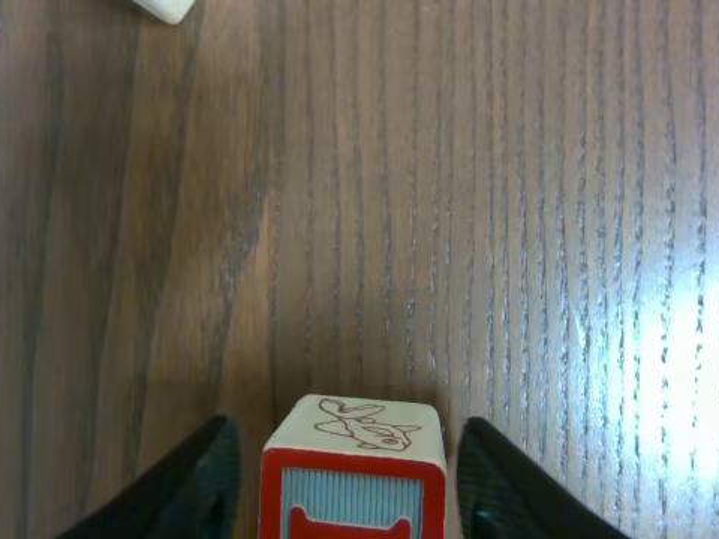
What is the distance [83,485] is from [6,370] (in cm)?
3.4

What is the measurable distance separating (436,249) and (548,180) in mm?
26

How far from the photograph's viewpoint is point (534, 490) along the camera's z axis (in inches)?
2.58

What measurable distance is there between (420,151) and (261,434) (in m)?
0.07

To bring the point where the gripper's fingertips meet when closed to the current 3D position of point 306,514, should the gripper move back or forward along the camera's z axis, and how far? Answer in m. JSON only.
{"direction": "back", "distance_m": 0.019}

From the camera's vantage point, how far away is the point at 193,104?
109 millimetres

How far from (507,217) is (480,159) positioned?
0.043 feet

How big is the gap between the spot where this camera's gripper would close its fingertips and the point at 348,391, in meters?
0.01

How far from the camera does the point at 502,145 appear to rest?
0.333 ft

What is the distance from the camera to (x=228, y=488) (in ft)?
0.29

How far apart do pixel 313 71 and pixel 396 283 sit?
0.05m

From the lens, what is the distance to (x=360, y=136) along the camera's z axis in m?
0.10

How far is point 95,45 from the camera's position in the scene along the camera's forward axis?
0.11 metres

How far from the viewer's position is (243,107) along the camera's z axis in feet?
0.35

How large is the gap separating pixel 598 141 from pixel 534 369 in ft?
0.16

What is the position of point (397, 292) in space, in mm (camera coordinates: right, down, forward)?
(8, 5, 103)

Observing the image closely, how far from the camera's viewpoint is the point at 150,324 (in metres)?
0.11

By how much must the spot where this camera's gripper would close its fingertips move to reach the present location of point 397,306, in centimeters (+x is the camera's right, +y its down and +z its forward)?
(1.2, -2.6, 0.8)

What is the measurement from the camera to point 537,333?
3.94 inches

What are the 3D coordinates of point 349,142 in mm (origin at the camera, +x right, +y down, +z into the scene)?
(-2, -27, 104)

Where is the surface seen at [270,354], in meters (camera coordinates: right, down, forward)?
(-0.020, 0.019, 0.107)

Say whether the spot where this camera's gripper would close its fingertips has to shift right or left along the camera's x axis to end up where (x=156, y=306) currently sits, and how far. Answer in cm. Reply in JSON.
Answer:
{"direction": "left", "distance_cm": 4.3}
